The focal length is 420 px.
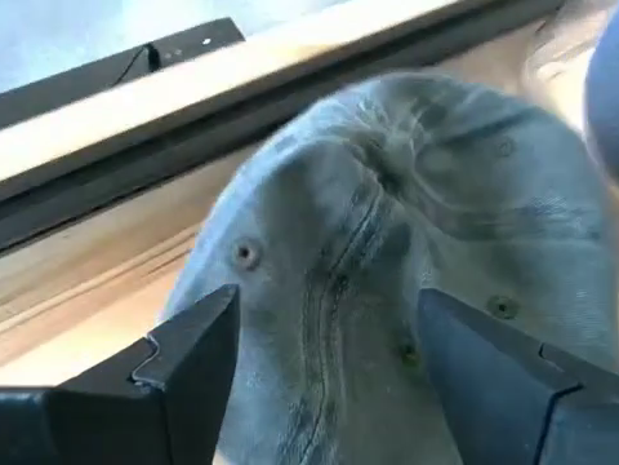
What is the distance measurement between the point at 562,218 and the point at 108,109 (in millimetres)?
178

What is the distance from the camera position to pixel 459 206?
17.0 centimetres

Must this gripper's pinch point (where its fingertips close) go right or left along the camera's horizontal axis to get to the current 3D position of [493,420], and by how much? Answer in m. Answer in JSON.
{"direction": "right", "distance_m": 0.025}

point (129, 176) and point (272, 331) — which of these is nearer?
point (272, 331)

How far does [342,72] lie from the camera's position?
18.6 cm

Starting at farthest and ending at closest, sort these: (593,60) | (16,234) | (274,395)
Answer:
(593,60), (16,234), (274,395)

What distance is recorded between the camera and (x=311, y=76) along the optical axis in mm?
181

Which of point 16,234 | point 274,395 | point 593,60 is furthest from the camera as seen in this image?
point 593,60

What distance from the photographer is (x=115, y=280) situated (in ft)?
0.566

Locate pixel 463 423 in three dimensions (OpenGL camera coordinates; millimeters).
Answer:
(31, -39, -84)

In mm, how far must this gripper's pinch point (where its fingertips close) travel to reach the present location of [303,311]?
21

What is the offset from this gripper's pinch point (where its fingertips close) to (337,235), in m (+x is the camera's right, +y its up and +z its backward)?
(0.001, 0.019, -0.022)

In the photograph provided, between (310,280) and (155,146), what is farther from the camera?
(155,146)

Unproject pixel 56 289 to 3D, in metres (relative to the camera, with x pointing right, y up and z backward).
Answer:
(-0.104, -0.023, -0.167)

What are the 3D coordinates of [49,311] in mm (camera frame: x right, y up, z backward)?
(-105, -32, -165)

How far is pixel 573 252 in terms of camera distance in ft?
0.501

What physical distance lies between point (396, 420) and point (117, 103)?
0.154 metres

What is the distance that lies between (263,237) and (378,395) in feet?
0.202

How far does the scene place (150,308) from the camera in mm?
174

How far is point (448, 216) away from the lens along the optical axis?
6.59 inches

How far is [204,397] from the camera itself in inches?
2.93

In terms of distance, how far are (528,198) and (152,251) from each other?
0.154 meters

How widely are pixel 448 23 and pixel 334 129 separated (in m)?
0.121

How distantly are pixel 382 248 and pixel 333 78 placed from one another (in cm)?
9.0

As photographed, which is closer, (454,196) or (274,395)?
(274,395)

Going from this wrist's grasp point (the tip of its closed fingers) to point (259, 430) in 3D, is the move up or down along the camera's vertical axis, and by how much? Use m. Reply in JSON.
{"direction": "down", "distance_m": 0.039}

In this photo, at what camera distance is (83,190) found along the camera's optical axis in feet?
0.528
